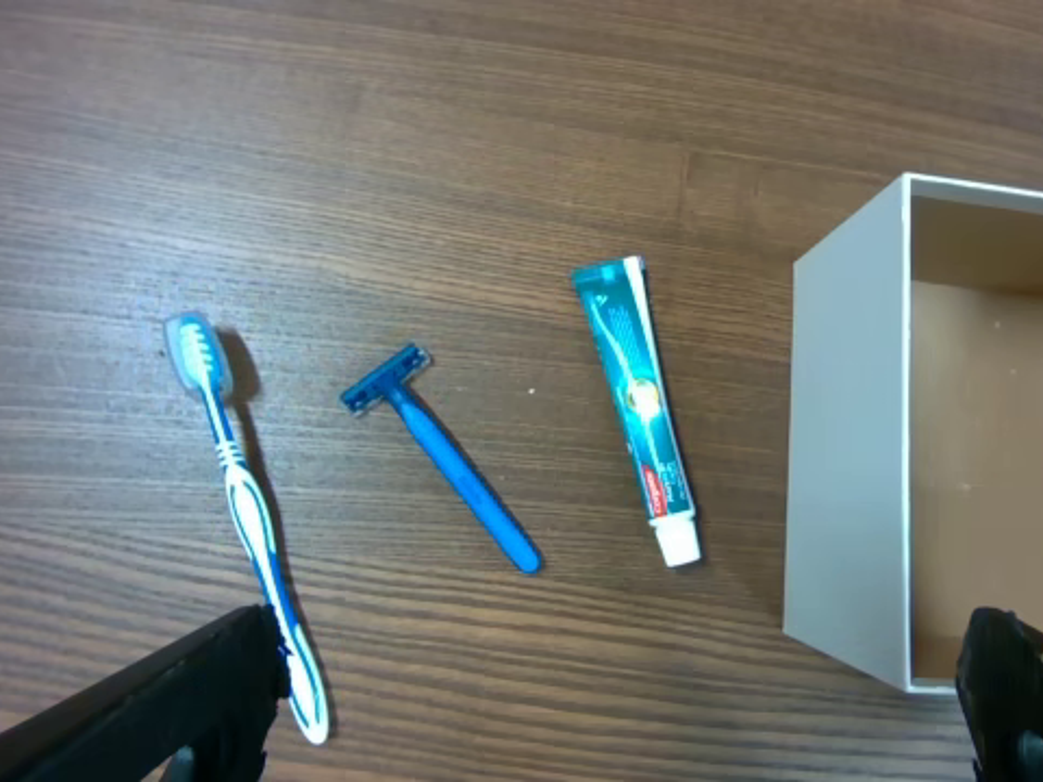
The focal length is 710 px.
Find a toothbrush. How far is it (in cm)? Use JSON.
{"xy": [192, 337], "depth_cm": 28.6}
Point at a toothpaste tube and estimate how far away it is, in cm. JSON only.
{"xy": [611, 289], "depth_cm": 33.3}
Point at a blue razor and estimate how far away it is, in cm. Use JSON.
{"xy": [379, 387], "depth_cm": 30.8}
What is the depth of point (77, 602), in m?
0.28
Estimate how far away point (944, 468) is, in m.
0.36
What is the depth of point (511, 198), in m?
0.34
